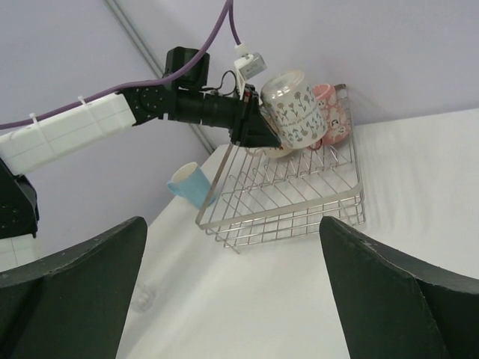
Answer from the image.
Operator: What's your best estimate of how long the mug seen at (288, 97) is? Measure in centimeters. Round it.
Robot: roughly 14 centimeters
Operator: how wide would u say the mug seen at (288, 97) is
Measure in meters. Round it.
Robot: roughly 0.08 meters
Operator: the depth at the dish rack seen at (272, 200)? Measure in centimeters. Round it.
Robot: roughly 67 centimeters
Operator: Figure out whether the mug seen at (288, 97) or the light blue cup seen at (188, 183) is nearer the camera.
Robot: the mug
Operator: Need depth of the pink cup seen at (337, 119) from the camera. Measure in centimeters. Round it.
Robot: roughly 65 centimeters
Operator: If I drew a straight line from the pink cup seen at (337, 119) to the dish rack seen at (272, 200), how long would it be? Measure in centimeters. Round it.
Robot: roughly 23 centimeters
